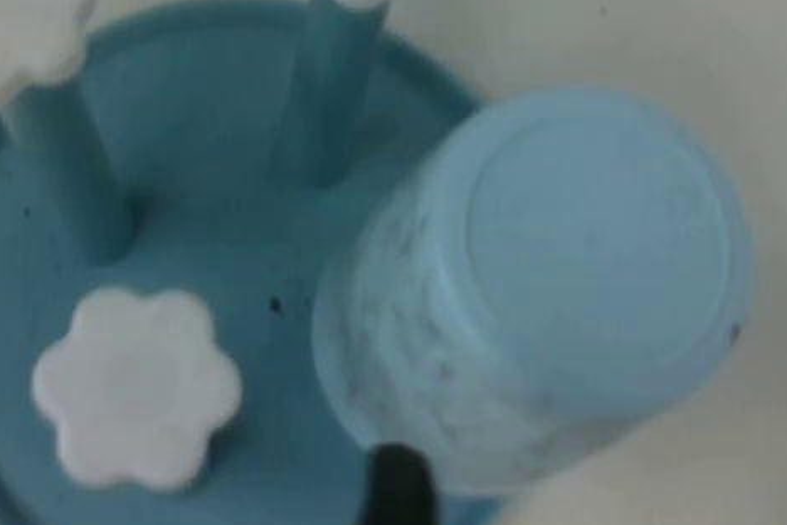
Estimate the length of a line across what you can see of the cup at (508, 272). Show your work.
True size: about 6.1 cm
Edges: (413, 175), (648, 416)
Size in pixels = sqrt((648 - 413)^2 + (416 - 175)^2) = 337 px
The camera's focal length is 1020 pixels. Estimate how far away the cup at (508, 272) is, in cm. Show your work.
Depth = focal length * true size / size in pixels = 1020 * 6.1 / 337 = 18.5 cm
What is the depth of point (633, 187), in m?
0.182
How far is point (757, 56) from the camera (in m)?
0.357
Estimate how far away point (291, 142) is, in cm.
30.1
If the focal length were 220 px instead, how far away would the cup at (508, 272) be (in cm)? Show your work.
Depth = focal length * true size / size in pixels = 220 * 6.1 / 337 = 4.0 cm
